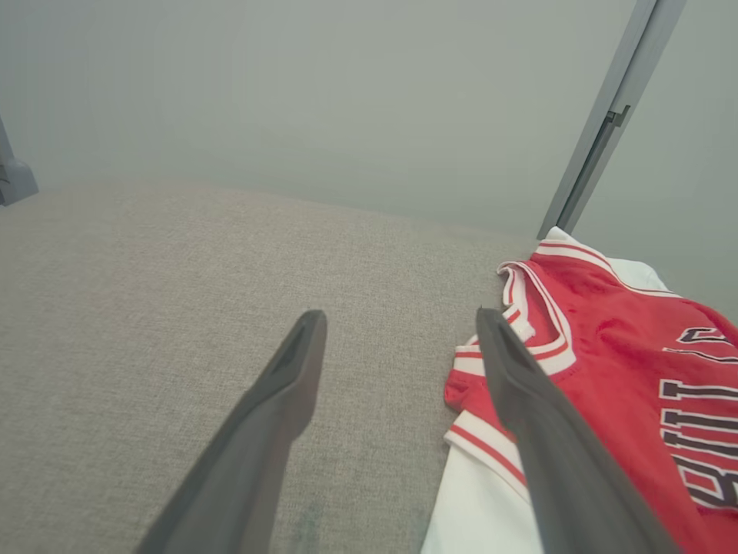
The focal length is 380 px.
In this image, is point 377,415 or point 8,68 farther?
point 8,68

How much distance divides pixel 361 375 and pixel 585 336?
0.537 feet

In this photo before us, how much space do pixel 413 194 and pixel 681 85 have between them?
1.555ft

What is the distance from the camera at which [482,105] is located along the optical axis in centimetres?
60.6

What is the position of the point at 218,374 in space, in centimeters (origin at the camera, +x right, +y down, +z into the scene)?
(-8.0, 5.2, 20.8)

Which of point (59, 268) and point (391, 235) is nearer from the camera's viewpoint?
point (59, 268)

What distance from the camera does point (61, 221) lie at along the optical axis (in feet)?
1.084

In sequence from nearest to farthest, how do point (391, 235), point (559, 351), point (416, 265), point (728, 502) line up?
point (728, 502), point (559, 351), point (416, 265), point (391, 235)

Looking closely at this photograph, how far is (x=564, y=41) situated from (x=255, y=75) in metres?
0.473

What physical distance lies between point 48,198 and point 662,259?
0.984 m

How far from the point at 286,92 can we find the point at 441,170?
0.924 feet

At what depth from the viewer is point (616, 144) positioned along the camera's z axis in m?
0.623

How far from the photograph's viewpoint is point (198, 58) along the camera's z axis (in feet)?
1.974

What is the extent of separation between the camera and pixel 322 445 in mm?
180

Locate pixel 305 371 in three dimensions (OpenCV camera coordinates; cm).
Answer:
(-1.4, 2.1, 8.4)

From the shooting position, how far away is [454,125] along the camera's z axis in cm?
62.5

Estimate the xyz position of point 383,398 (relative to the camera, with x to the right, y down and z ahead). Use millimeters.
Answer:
(8, 67, 203)

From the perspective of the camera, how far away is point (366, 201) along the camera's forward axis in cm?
70.8

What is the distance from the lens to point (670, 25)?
1.712 feet

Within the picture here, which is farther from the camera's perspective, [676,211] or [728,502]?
[676,211]

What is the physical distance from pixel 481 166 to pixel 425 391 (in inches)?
21.44

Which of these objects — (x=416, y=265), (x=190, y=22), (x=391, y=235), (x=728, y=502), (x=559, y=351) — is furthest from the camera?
(x=190, y=22)

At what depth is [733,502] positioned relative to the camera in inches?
5.90
